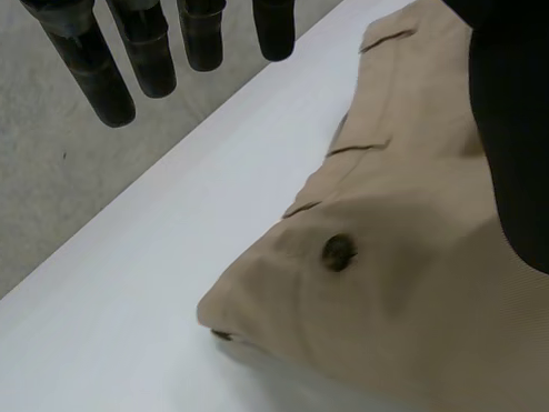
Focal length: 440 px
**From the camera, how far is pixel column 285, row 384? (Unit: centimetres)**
That's 23.8 centimetres.

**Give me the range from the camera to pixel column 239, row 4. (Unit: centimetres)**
Somewhere near 75.2 centimetres.

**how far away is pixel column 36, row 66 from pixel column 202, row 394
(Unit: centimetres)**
The distance is about 57.5 centimetres.

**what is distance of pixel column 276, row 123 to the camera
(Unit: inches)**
It's 22.1 inches away.

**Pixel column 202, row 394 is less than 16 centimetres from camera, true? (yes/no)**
no

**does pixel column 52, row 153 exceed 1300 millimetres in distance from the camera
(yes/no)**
no

